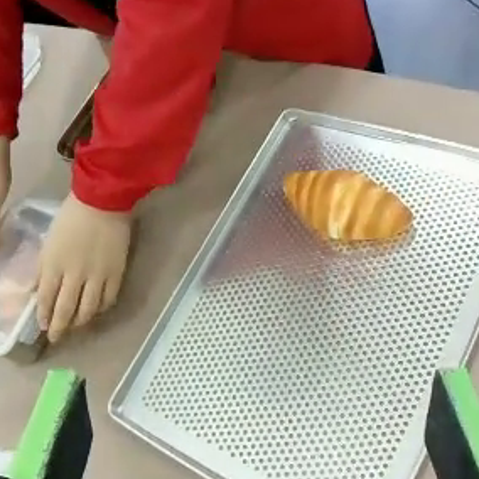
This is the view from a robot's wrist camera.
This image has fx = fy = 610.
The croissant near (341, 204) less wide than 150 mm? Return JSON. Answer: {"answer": true}
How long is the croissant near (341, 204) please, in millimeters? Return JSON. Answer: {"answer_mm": 118}
